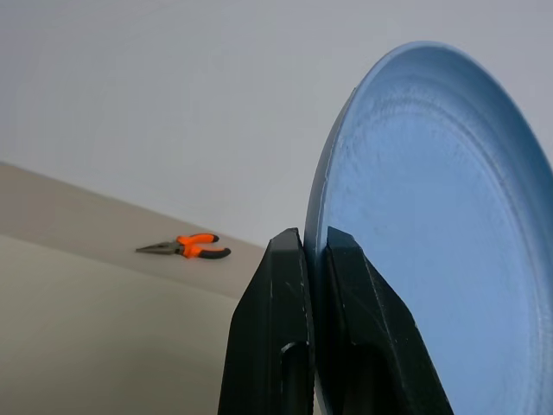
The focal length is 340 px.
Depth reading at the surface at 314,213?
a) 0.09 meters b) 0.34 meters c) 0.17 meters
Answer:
a
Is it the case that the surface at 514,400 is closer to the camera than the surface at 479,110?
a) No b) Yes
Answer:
b
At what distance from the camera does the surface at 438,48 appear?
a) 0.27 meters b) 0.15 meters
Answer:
b
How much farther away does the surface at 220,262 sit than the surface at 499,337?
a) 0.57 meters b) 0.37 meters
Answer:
b
